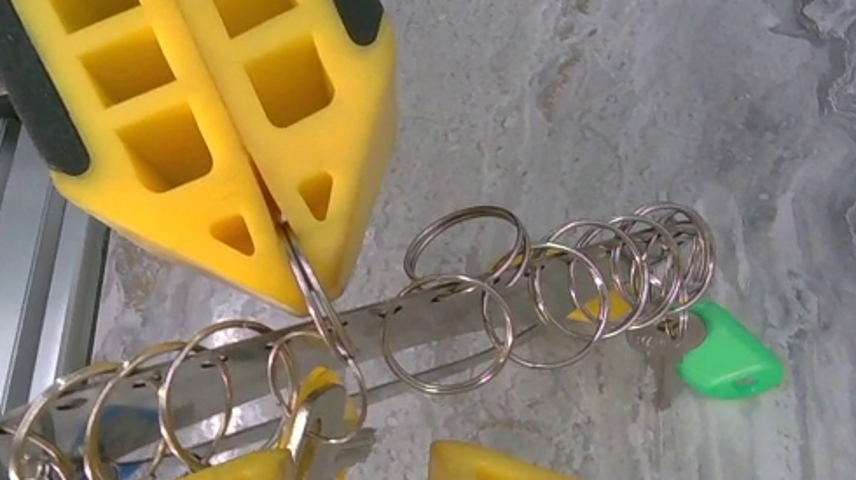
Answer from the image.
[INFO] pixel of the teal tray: Teal tray not found
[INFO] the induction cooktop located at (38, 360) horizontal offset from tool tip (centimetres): No induction cooktop in this image
